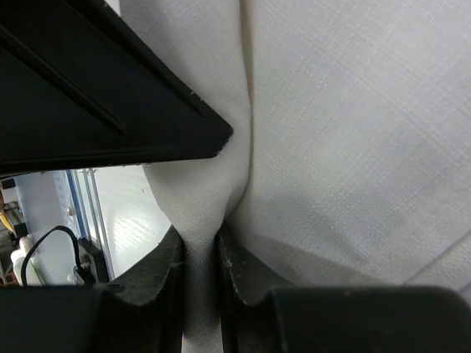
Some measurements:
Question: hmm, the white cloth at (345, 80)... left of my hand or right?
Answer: That's right.

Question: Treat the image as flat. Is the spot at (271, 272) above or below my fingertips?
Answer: The spot at (271, 272) appears below the fingertips in the image.

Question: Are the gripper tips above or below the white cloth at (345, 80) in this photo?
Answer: The gripper tips appear below the white cloth at (345, 80) in the photo.

